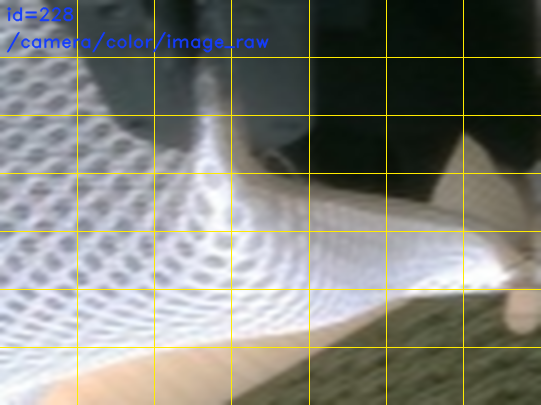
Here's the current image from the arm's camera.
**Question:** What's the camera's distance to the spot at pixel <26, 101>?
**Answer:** about 0.141 meters

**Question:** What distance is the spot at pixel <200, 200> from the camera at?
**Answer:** about 0.117 meters

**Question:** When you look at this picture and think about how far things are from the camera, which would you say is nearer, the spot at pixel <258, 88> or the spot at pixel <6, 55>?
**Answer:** the spot at pixel <258, 88>

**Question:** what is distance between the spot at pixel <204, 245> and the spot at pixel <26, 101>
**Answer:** about 0.040 meters

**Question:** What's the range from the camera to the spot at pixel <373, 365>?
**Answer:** about 0.374 meters

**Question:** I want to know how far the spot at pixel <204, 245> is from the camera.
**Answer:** about 0.124 meters

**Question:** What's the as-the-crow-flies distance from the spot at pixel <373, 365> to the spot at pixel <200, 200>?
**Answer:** about 0.270 meters

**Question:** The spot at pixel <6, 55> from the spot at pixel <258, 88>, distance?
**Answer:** about 0.066 meters

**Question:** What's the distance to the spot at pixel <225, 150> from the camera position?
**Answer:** about 0.110 meters

